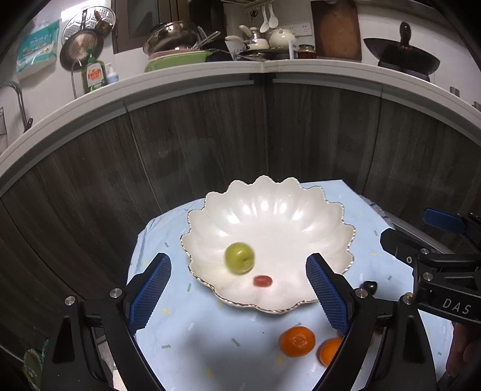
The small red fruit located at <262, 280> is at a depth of 26.5 cm.
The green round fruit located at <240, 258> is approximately 4.7 cm in width.
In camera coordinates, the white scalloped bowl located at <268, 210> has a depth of 39.3 cm.
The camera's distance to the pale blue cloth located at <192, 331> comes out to 21.9 cm.
